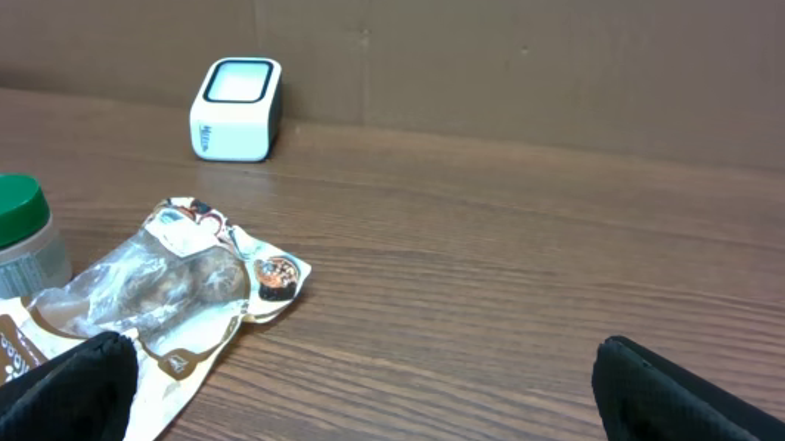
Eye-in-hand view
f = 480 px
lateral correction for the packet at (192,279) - left
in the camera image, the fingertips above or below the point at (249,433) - above
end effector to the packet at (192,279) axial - 198 millimeters
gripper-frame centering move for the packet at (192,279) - left by 121 millimeters, then down by 126 millimeters
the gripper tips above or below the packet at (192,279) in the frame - below
